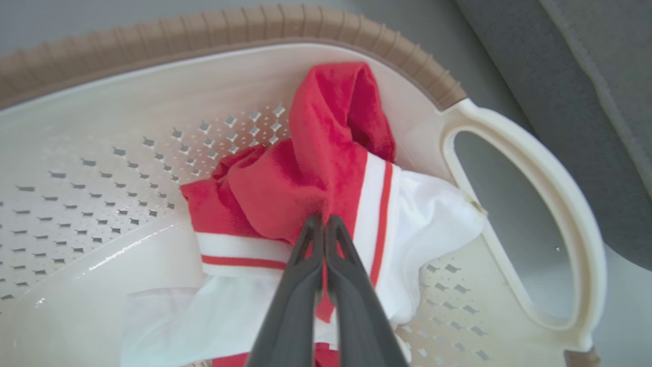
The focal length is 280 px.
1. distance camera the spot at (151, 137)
13.9 centimeters
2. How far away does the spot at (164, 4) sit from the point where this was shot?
28.8 centimeters
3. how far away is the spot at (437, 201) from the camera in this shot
12.4 centimeters
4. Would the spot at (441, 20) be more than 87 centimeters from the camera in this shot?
Nope
